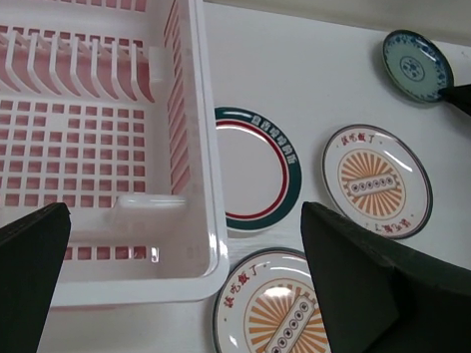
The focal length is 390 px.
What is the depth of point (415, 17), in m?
0.707
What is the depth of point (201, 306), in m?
0.441
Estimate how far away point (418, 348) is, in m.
0.072
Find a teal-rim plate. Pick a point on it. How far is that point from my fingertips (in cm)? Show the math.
Where the fingertips would meet: at (182, 210), depth ≈ 14.9 cm
Teal-rim plate: at (419, 70), depth ≈ 69.9 cm
Ahead = object depth - fingertip depth = 69.9 - 14.9 = 55.0 cm
Right of the fingertips ≈ 40.7 cm
Down from the fingertips ≈ -19.3 cm
Straight-line distance = sqrt(ahead^2 + right^2 + down^2) = sqrt(55.0^2 + 40.7^2 + (-19.3)^2) = 71.1 cm
